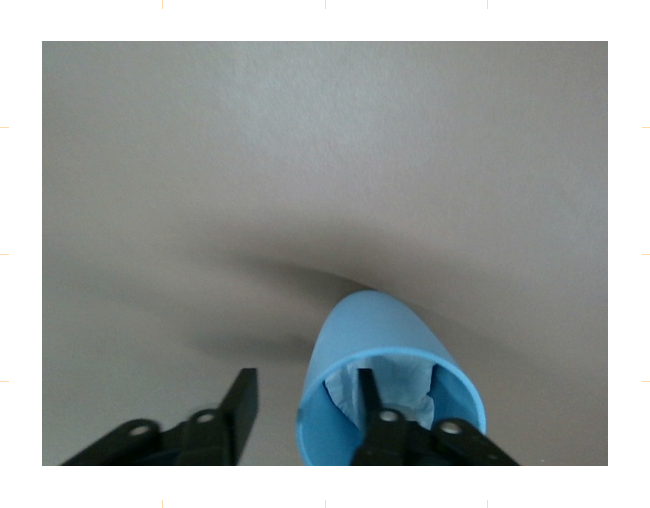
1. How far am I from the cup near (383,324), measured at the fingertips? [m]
0.048 meters
